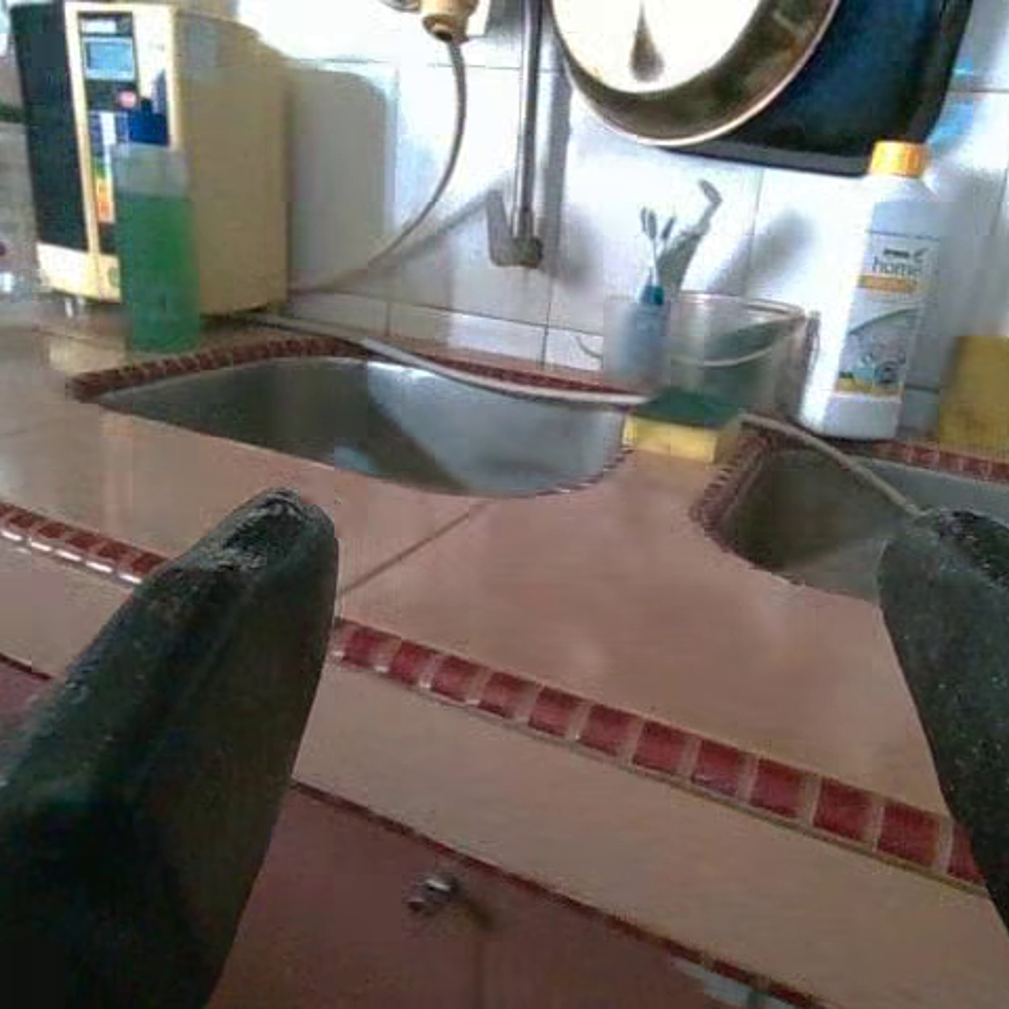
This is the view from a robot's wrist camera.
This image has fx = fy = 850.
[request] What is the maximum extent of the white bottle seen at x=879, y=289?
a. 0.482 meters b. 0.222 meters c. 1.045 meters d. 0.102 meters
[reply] b
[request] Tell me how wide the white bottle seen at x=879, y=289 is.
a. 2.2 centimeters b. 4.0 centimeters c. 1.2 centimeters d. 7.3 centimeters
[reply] d
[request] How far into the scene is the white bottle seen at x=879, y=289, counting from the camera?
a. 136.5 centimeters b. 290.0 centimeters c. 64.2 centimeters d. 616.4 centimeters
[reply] c
